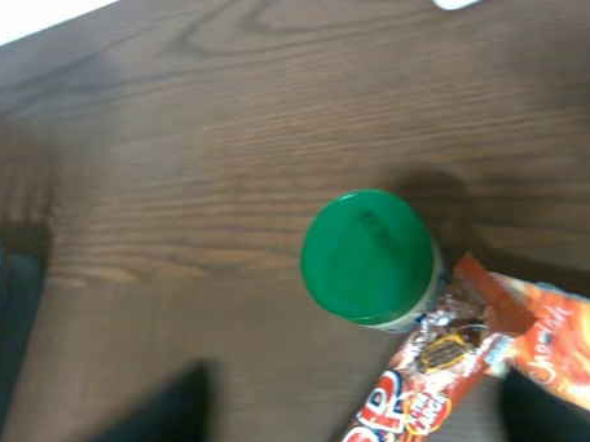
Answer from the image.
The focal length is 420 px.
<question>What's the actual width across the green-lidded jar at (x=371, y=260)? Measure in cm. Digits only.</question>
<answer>8</answer>
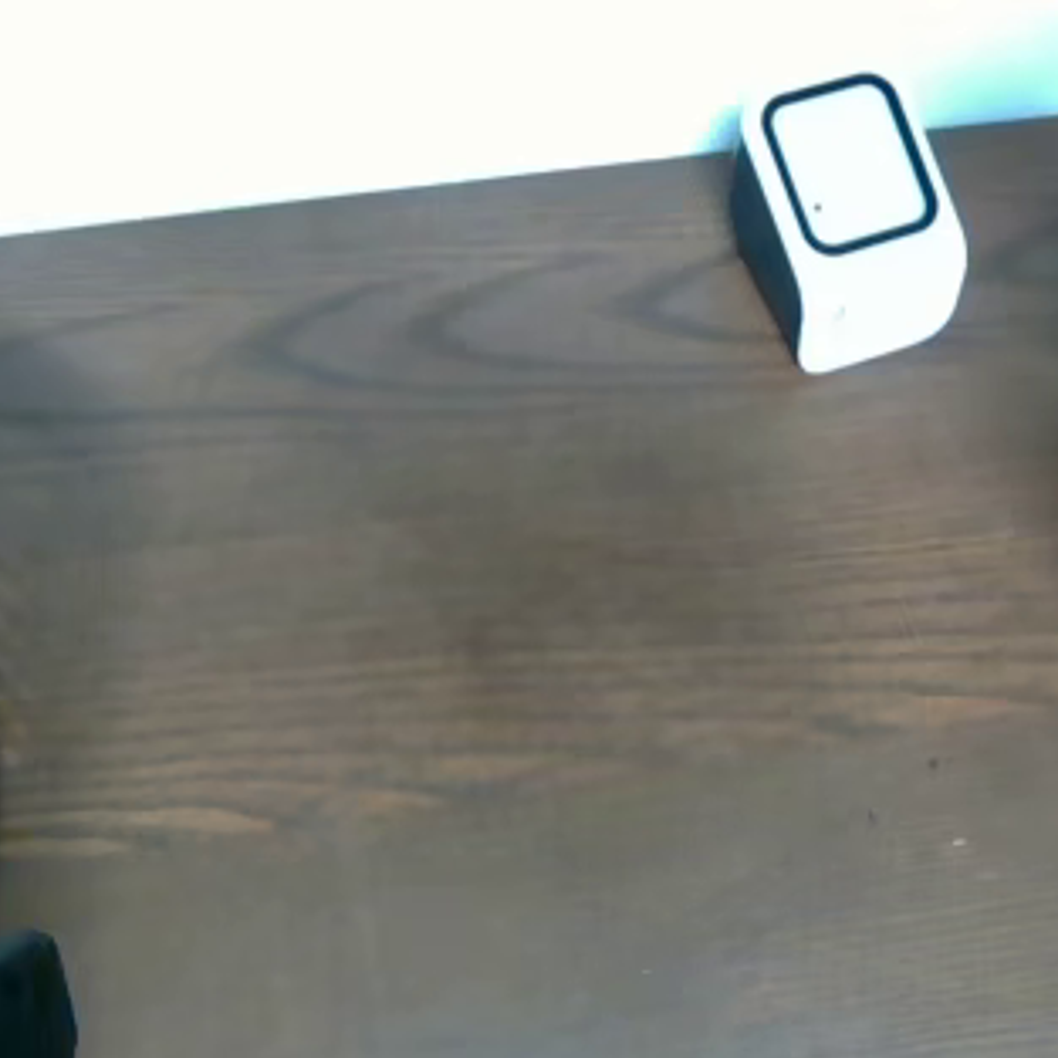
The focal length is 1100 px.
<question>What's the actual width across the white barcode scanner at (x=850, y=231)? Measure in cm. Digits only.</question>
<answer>10</answer>
